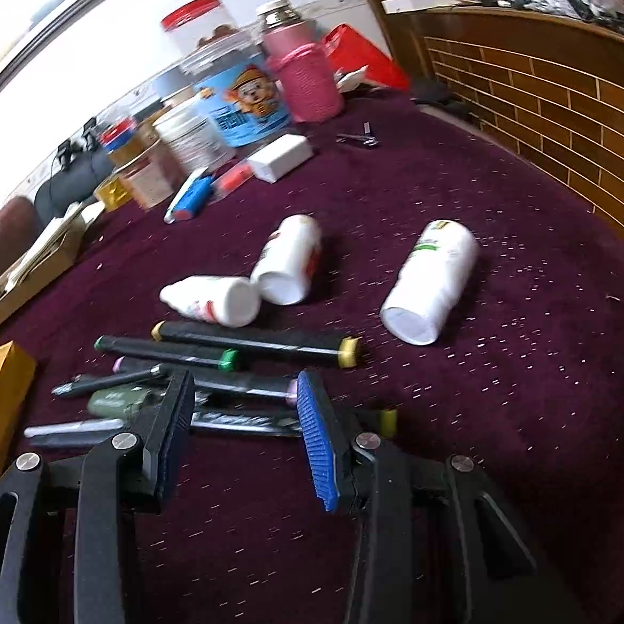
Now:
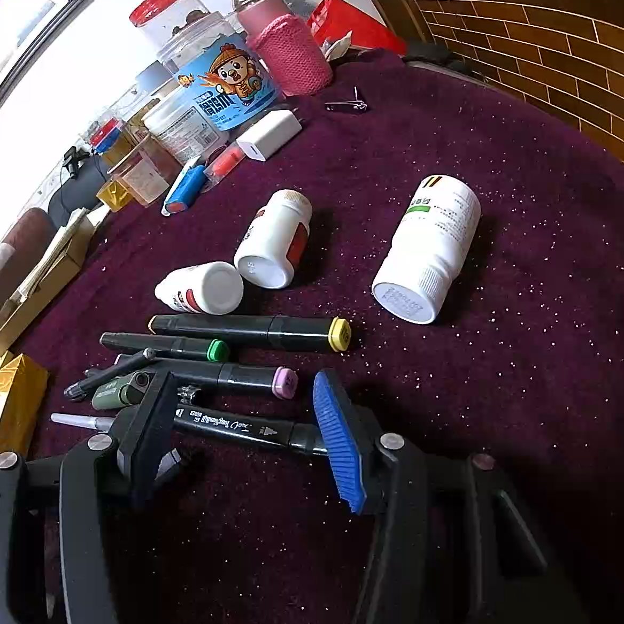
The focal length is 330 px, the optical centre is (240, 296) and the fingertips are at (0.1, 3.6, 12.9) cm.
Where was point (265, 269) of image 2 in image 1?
[280, 286]
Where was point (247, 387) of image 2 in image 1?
[262, 396]
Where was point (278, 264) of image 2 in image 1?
[295, 284]
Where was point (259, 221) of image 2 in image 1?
[276, 242]
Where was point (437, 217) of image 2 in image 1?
[443, 256]
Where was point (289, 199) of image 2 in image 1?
[304, 224]
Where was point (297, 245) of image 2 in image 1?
[311, 267]
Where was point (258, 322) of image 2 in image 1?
[270, 335]
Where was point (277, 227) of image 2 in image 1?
[296, 249]
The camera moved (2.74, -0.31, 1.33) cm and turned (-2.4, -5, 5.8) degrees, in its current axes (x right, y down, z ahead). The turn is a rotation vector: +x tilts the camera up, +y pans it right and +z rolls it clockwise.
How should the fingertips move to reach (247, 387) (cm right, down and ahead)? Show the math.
Same point in image 1: (262, 396)
Lens distortion: small
Without the rotation = (262, 396) rotated by (2.4, 5, -5.8) degrees = (300, 378)
Disparity in x = 300 - 247 = 53 px
Pixels from centre = 300 - 240 = 60 px
Depth = (focal length × move right - pixels from centre × move ahead) / disparity = (330 × 2.74 - 60 × 1.33) / 53 = (904.2 - 79.8) / 53 = 824.4 / 53 = 15.6 cm
Right of the camera = (x - centre x) × depth / focal length = (247 - 240) × 15.6 / 330 = 0.3 cm
Down from the camera = (y - centre y) × depth / focal length = (387 - 296) × 15.6 / 330 = 4.3 cm
Offset = (right, down, depth) - fingertips = (0.3, 4.3, 15.6) - (0.1, 3.6, 12.9) = (0.2, 0.7, 2.7) cm
Would closing now pinch that exact spot? no
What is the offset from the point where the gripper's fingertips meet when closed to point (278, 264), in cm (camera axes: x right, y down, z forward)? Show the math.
Same point in image 1: (295, 284)
Lens distortion: small
Without the rotation = (295, 284) rotated by (2.4, 5, -5.8) degrees = (323, 263)
Disparity in x = 323 - 278 = 45 px
Pixels from centre = 323 - 240 = 83 px
Depth = (focal length × move right - pixels from centre × move ahead) / disparity = (330 × 2.74 - 83 × 1.33) / 45 = (904.2 - 110.39) / 45 = 793.81 / 45 = 17.6 cm
Right of the camera = (x - centre x) × depth / focal length = (278 - 240) × 17.6 / 330 = 2.0 cm
Down from the camera = (y - centre y) × depth / focal length = (264 - 296) × 17.6 / 330 = -1.7 cm
Offset = (right, down, depth) - fingertips = (2.0, -1.7, 17.6) - (0.1, 3.6, 12.9) = (1.9, -5.3, 4.7) cm
Would closing now pinch that exact spot? no
